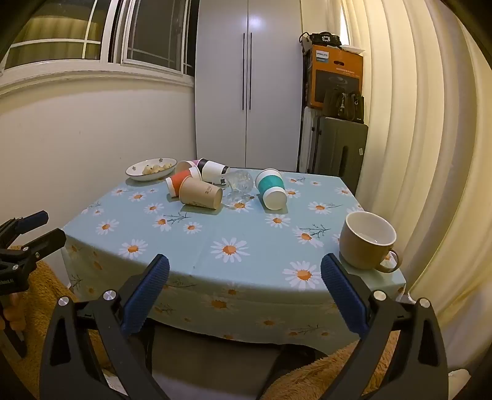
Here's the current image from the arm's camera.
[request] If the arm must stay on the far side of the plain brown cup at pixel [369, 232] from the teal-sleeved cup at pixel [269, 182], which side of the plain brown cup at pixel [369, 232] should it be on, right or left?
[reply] right
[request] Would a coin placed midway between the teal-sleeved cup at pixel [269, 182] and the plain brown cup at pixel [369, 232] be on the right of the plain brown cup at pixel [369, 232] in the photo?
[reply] no
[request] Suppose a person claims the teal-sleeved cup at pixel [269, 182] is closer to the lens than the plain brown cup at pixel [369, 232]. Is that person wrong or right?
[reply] wrong
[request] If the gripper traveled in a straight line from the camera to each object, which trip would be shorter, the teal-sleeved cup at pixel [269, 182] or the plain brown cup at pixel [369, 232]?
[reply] the plain brown cup
